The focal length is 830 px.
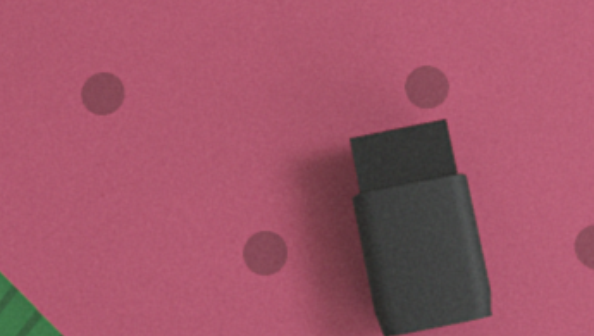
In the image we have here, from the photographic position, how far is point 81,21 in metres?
0.220

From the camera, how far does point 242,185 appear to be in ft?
0.689

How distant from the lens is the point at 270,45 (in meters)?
0.214

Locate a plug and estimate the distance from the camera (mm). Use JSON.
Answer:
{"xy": [419, 231], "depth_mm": 188}

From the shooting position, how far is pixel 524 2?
208mm

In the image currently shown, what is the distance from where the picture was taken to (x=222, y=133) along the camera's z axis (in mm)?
212

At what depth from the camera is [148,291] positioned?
0.686 feet

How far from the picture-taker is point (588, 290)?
197mm

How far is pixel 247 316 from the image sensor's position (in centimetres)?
20.6
